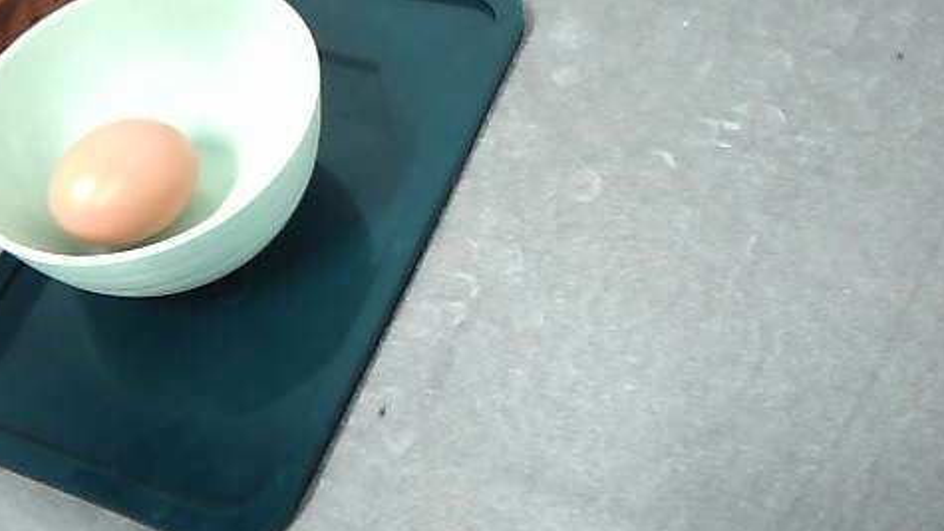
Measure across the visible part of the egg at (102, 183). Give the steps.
True size ≈ 5.1 cm
Edges: (50, 183), (195, 183)
Apparent size = 195 − 50 = 145 px
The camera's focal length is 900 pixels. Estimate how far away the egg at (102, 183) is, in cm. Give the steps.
Depth = focal length × true size / apparent size = 900 × 5.1 / 145 = 31.7 cm
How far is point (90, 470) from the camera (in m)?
0.314
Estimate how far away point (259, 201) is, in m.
0.282
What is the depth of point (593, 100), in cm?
35.6
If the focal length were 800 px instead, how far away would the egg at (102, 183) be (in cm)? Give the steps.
Depth = focal length × true size / apparent size = 800 × 5.1 / 145 = 28.1 cm
